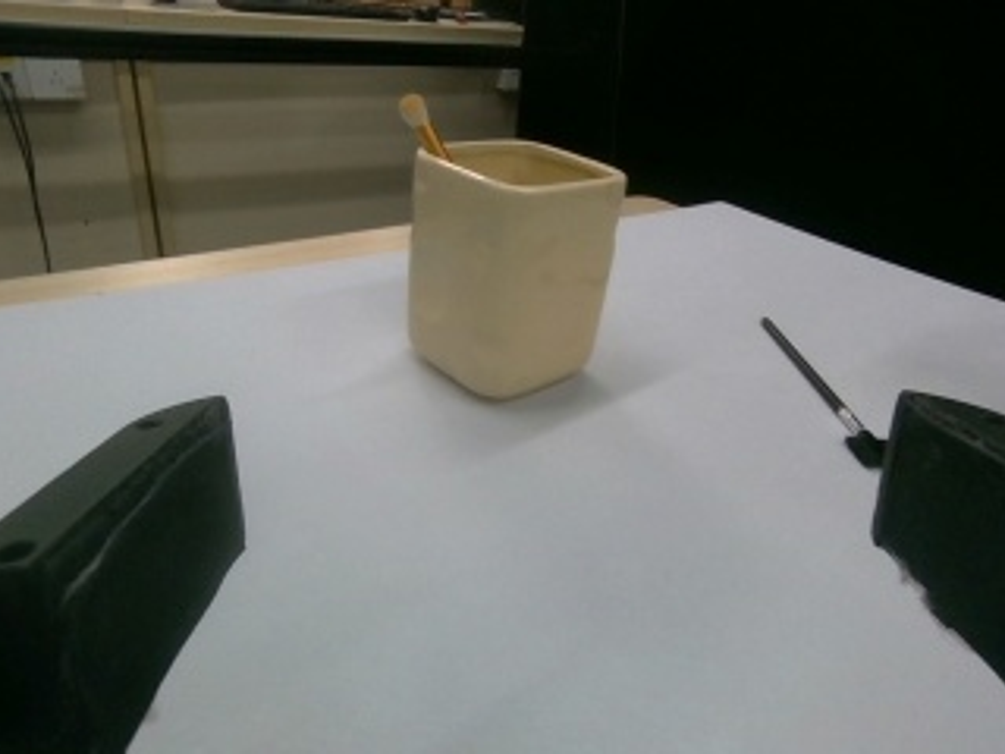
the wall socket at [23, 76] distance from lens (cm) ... 114.3
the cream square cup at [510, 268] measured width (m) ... 0.099
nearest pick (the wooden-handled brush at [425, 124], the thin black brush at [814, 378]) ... wooden-handled brush
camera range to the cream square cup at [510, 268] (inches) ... 11.8
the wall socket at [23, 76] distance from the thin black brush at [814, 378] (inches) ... 52.5
